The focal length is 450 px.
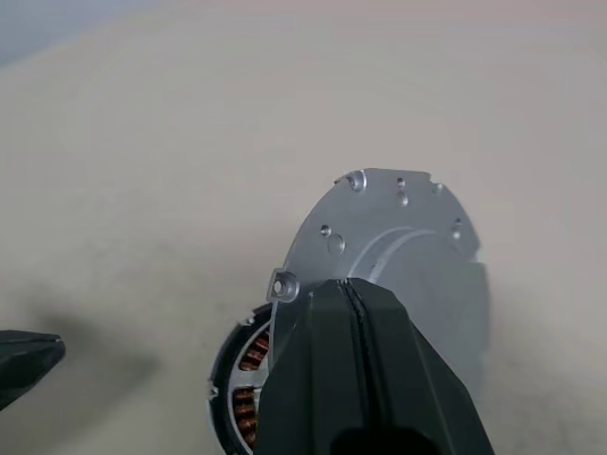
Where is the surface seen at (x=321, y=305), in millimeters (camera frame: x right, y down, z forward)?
(3, 14, 78)

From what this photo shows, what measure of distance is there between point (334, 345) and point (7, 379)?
0.474ft

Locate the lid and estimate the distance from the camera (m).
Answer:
[393, 237], 0.113 m

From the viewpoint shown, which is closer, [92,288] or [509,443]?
[509,443]

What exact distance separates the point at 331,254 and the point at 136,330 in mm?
158

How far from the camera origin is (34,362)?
15.8 centimetres

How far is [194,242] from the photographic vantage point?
0.266 meters

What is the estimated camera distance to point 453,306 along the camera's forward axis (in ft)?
0.416

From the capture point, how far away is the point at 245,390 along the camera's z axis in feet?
0.560

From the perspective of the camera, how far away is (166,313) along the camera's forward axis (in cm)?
22.9

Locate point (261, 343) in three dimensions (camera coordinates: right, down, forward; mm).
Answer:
(-17, 47, 179)

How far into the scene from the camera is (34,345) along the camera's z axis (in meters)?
0.159

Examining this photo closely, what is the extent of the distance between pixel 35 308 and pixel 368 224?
0.711ft

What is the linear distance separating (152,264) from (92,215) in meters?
0.076

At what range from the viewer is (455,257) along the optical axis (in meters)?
0.124

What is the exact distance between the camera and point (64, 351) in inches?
6.60

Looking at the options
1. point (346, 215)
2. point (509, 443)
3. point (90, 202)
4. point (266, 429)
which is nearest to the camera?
point (266, 429)
